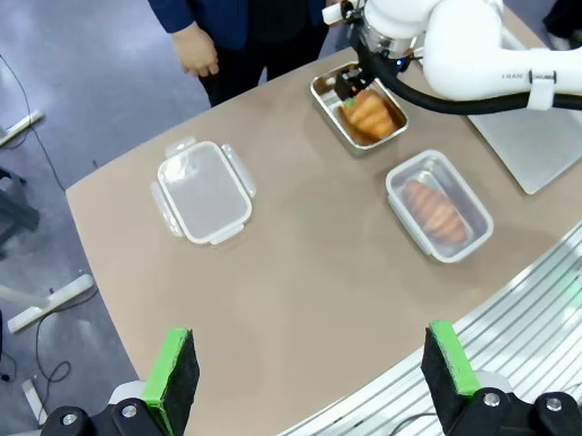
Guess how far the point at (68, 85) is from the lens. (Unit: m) 1.97 m
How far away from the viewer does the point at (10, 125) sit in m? 1.89 m
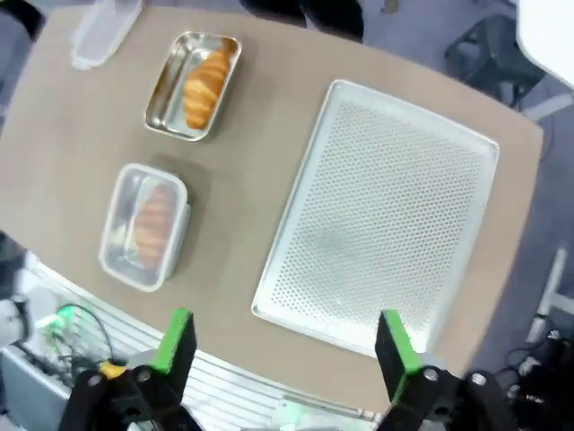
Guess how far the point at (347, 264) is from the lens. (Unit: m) 0.51 m
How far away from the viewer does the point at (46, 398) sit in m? 0.66 m
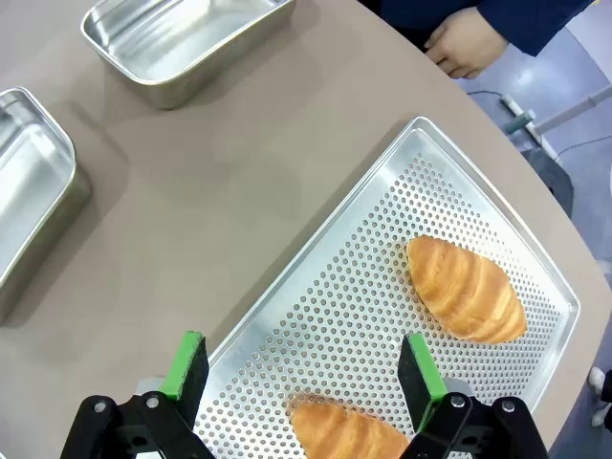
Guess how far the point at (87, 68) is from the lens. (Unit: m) 0.25 m
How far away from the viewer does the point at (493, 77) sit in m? 1.55 m
